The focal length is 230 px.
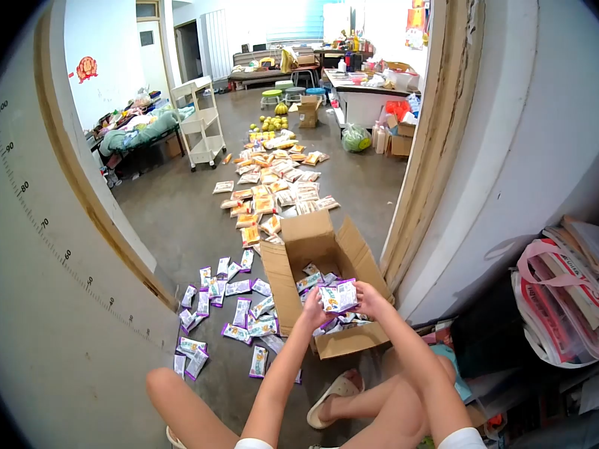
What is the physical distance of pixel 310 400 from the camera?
0.591 meters

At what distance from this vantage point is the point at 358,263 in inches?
28.22

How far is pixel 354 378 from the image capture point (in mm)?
606

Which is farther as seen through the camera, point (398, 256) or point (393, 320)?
point (398, 256)

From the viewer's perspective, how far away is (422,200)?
1.241 feet

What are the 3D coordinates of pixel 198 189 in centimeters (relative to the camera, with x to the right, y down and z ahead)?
(-70.3, -24.6, 148.3)

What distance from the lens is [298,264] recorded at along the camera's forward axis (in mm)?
926

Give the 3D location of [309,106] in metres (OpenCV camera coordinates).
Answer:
(0.081, -1.114, 1.975)

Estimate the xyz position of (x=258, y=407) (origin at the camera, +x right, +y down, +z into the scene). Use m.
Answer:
(-0.074, 0.292, 0.282)

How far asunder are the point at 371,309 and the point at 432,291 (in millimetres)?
142

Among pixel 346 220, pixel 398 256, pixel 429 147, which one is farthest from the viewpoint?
pixel 346 220

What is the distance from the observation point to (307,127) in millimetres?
2032

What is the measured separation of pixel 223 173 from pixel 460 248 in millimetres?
1571

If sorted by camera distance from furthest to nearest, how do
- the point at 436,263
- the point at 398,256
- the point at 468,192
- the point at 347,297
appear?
the point at 347,297
the point at 398,256
the point at 436,263
the point at 468,192

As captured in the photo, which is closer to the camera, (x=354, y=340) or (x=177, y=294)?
(x=354, y=340)

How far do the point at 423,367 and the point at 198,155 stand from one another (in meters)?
1.791

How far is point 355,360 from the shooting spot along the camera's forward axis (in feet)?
2.333

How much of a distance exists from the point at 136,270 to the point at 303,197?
903 mm

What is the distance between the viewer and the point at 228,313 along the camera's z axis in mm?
837

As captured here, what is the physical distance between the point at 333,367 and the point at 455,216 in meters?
0.689

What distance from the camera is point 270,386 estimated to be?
1.050ft

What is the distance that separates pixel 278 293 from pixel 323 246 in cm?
31.2

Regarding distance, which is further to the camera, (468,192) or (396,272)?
(396,272)
